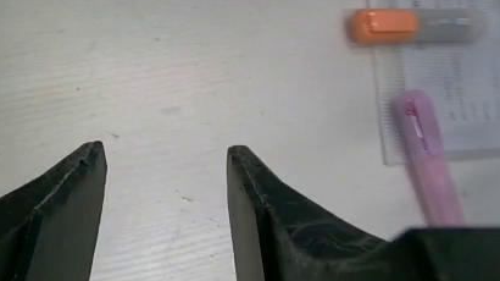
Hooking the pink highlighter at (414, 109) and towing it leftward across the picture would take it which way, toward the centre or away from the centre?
toward the centre
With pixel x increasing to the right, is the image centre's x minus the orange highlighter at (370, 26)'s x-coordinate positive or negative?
negative
